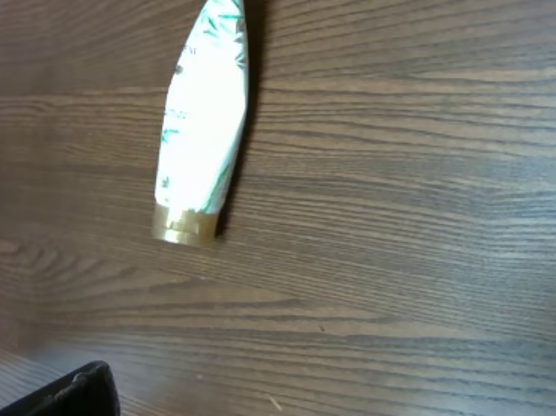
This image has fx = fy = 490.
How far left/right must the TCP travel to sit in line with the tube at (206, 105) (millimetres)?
Best guess: 108 mm left.

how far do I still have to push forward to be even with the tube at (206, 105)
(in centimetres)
Around 28.6 cm to go.

